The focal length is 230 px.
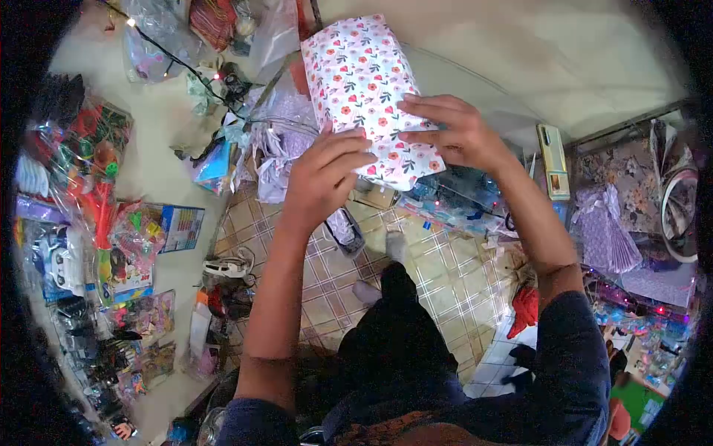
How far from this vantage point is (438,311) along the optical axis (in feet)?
4.08

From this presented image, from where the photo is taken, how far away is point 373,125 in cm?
29.7

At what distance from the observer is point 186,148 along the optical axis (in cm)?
66.7

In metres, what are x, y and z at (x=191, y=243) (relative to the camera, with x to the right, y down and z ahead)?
(-0.970, 0.139, 1.002)

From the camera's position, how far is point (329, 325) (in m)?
1.23

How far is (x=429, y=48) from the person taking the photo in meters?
0.39

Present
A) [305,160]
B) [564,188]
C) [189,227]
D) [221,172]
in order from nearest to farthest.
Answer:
[305,160] → [564,188] → [221,172] → [189,227]

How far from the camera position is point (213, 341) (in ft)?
3.53

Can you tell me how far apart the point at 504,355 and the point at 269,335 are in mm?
1751

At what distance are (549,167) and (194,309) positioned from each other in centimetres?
179.6

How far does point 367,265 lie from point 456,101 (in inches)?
42.68

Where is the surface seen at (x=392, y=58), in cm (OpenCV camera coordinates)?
(4.4, -25.3, 29.4)

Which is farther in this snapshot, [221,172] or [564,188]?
[221,172]

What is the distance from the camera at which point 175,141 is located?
65.4 cm

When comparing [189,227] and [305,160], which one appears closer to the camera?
[305,160]

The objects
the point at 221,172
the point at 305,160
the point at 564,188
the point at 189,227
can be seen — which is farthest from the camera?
the point at 189,227

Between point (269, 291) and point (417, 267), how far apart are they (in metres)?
1.08

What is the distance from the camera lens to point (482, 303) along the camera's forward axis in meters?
1.25

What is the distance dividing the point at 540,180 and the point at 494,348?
1480mm

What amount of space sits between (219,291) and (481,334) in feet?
5.63

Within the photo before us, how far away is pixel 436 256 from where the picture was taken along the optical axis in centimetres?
125.6

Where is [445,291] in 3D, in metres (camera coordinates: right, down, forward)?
(0.479, 0.428, 1.249)

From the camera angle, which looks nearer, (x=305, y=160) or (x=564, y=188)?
(x=305, y=160)
